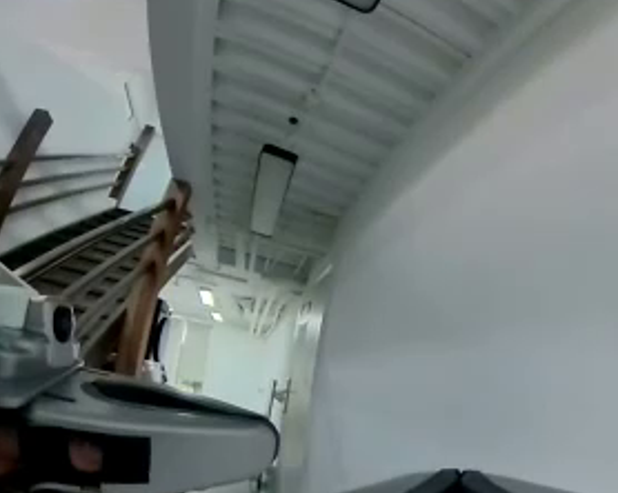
Let me know the depth of point [232, 247].
4.16 m
how far between point [454, 449] and point [307, 94]
1.82 m
Would point [187, 247] be farther from the viewpoint than point [314, 378]? Reply YES or NO.
YES
How far away does point [430, 267] sit from the point where this was shot?
1.07 m
In the actual world, point [494, 47] is how far from point [314, 378]?
2.31 m
What's the distance from my viewpoint to point [454, 449]?
0.66 m
Determine whether point [307, 94] is positioned farther from the camera than point [494, 47]. Reply YES or NO.
YES
Measure point [187, 247] to point [430, 267], straight line.
3.39 m
